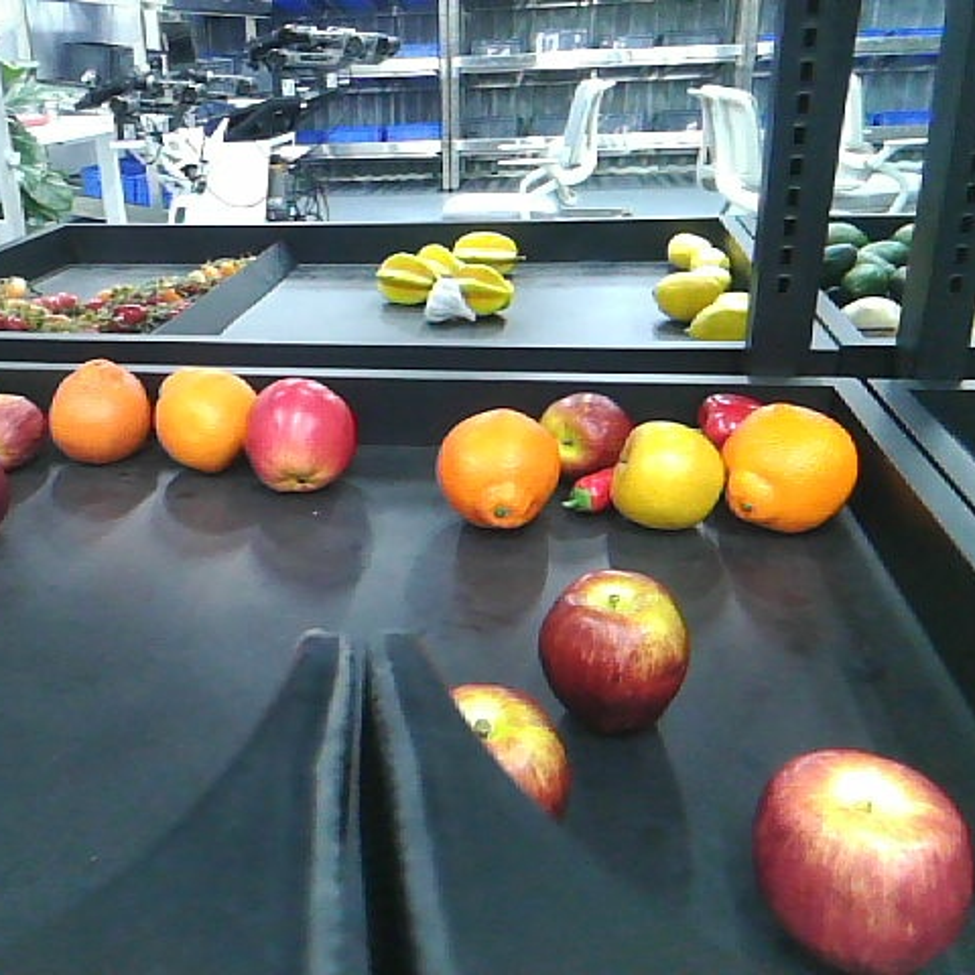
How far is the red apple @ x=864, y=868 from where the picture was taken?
37.4 centimeters
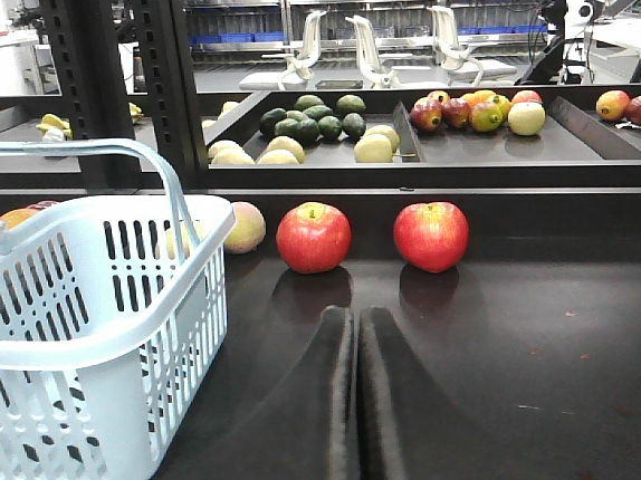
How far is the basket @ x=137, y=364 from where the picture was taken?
38.2 centimeters
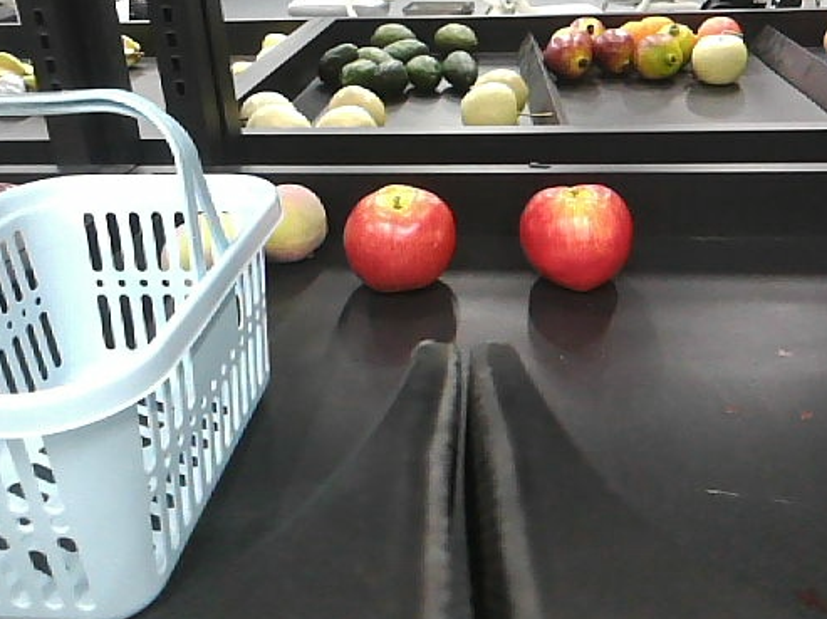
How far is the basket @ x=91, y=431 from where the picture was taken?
36.2 centimeters
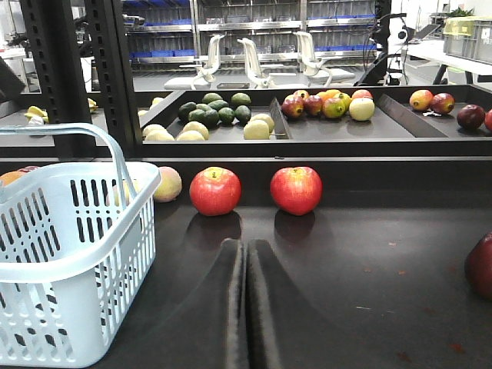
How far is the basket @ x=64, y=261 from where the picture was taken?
34.3 centimeters
